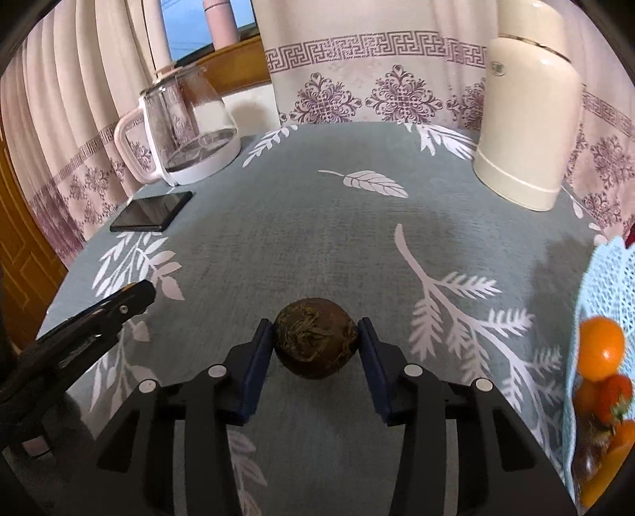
From the image, the width of the dark brown fruit at x=316, y=335 is estimated at 38 mm.
The dark brown fruit at x=316, y=335 appears at a camera distance of 105 mm.
